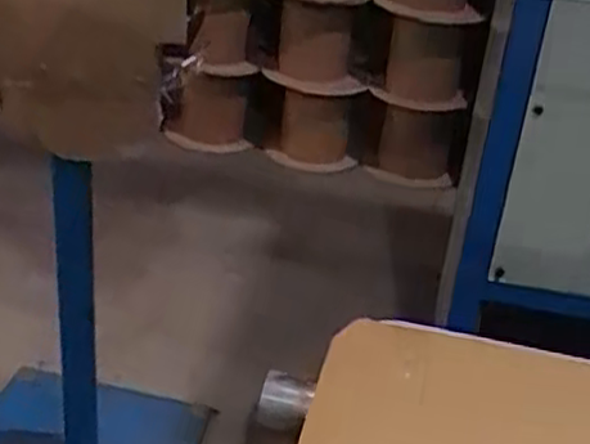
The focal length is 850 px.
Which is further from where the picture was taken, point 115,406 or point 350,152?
point 350,152

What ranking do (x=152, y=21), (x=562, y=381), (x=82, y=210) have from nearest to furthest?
(x=562, y=381) → (x=152, y=21) → (x=82, y=210)

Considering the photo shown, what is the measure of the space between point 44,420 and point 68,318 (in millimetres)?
236

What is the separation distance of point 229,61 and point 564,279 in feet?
4.604

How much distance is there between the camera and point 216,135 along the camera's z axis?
8.834 feet

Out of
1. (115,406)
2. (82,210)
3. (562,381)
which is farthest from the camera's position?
(115,406)

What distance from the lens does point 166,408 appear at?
6.042 feet

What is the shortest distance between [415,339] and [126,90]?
1.808 feet

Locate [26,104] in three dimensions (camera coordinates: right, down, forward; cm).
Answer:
(-39.5, -17.2, 125.1)

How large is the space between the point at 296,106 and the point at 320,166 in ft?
1.104

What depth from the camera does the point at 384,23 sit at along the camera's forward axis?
239.1cm

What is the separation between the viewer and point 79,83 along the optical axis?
1.185m

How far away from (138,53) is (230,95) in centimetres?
141.2

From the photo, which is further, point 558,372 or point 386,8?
point 386,8

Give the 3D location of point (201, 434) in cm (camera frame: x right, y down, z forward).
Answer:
(-20.0, 45.1, 182.8)

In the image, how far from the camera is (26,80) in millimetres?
1220

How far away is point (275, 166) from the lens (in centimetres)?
261.8

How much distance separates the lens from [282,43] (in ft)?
8.034

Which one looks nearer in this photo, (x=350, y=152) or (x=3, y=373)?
(x=3, y=373)

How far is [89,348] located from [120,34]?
664 millimetres

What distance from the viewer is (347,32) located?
7.950 feet

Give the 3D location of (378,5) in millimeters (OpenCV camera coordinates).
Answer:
(230, -594, 2331)

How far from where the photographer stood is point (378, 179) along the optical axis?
114.57 inches
